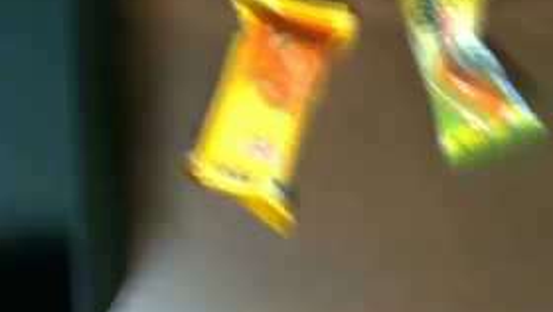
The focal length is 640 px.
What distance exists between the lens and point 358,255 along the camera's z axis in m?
0.366

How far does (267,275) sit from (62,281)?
108 mm

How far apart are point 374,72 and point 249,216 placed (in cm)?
10.7

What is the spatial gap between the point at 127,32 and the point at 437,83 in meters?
0.167

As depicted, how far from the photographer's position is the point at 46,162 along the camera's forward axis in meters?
0.352

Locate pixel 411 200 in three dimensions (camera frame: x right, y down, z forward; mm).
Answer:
(79, 26, 365)

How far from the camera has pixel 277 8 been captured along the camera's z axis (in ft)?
1.118

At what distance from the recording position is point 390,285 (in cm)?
36.8

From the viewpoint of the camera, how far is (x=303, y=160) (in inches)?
14.20

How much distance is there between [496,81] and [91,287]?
223 mm

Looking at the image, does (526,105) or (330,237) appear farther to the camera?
(330,237)

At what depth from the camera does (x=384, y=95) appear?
36.0cm

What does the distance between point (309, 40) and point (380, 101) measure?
0.057m

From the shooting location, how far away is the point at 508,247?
0.369 m

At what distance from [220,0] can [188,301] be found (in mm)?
165

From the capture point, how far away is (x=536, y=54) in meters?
0.362

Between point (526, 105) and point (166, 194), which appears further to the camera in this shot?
point (166, 194)

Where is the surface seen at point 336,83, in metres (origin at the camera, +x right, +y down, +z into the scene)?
(0.035, -0.040, 0.359)

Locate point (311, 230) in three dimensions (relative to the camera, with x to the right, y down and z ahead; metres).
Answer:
(0.020, 0.042, 0.363)

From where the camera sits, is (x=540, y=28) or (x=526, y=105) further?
(x=540, y=28)

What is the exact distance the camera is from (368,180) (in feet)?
1.190
